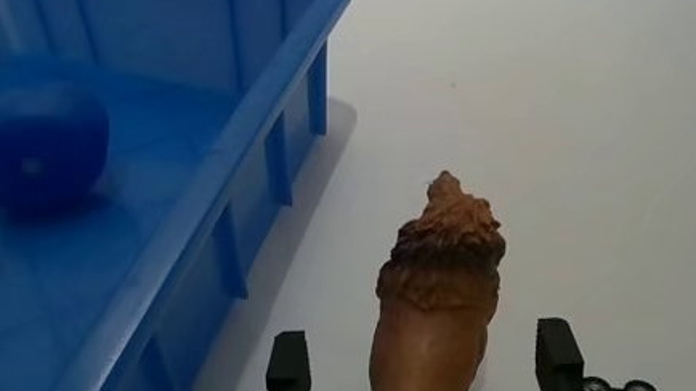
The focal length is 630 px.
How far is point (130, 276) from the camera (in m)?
0.143
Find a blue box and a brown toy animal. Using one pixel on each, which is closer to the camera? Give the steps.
Blue box: at (52, 337), depth ≈ 20.7 cm
Brown toy animal: at (437, 289), depth ≈ 16.7 cm
Compare the depths: 16.7 < 20.7
Answer: brown toy animal
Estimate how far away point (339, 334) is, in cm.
22.2
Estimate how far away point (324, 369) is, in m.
0.212
